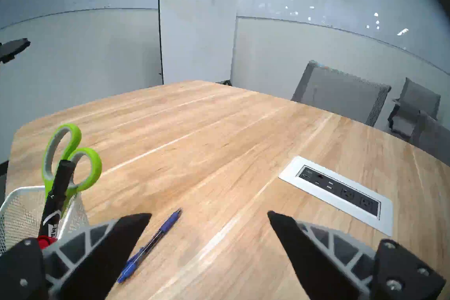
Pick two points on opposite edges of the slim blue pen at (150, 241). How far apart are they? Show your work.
True span ≈ 13.8 cm
Endpoints: (117, 282), (179, 208)
Apparent span = sqrt((179 - 117)^2 + (282 - 208)^2) = 97 px
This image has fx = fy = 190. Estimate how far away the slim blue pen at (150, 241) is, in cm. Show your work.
Distance = focal length * true span / apparent span = 190 * 13.8 / 97 = 27.0 cm
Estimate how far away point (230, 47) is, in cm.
257.2
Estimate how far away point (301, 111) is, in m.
0.77
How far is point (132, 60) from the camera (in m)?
1.99
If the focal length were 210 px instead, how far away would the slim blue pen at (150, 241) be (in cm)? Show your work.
Distance = focal length * true span / apparent span = 210 * 13.8 / 97 = 29.9 cm
